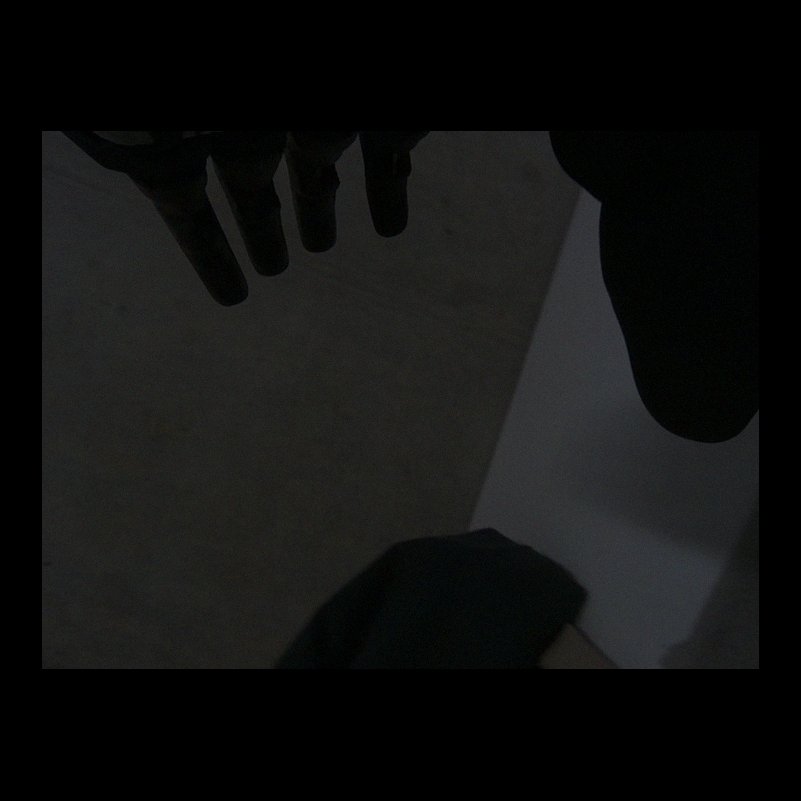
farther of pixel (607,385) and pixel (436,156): Pixel (436,156).
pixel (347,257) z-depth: 0.55 m.
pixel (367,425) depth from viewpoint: 0.55 m.
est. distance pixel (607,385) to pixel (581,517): 0.11 m.
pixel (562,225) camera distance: 0.58 m.
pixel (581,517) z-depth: 0.33 m.
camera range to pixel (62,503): 0.51 m.
